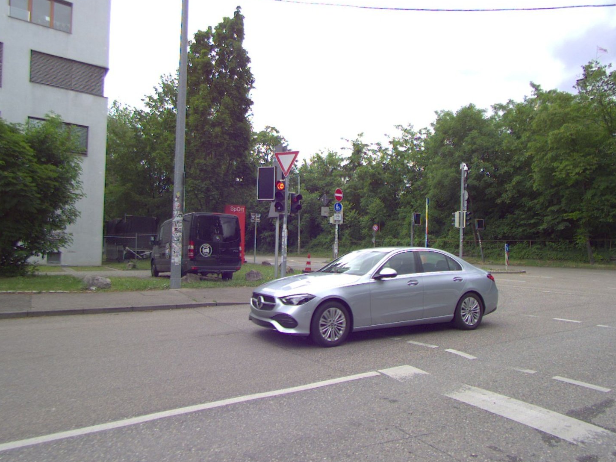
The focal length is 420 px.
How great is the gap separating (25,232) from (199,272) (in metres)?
6.15

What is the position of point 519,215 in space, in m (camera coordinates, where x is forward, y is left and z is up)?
(33.80, -16.14, 1.11)

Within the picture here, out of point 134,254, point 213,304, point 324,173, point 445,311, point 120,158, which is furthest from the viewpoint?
point 324,173

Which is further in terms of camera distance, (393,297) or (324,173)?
(324,173)

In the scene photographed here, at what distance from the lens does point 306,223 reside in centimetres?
5597

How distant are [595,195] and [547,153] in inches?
145

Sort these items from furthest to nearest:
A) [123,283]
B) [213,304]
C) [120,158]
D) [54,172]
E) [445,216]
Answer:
[445,216]
[120,158]
[54,172]
[123,283]
[213,304]

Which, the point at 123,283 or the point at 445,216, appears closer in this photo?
the point at 123,283

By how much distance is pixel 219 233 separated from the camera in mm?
14220

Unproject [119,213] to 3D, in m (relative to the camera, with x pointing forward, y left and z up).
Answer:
(32.83, 15.22, 1.37)

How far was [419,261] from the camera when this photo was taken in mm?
7858

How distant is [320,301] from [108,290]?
678cm

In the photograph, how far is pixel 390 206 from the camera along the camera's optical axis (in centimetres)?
5219

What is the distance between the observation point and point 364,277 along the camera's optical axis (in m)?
6.78

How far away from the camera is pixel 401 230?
4550cm

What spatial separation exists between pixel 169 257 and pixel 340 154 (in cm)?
4927

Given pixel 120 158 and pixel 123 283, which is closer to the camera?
pixel 123 283

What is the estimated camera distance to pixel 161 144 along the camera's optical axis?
23.3 m

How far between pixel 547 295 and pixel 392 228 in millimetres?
35042

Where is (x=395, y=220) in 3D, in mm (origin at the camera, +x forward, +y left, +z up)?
(47205, -9513, 1091)

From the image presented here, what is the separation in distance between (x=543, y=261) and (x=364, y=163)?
22410 millimetres

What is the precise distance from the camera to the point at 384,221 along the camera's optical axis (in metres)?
48.2

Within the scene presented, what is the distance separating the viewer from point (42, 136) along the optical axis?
13.3 m
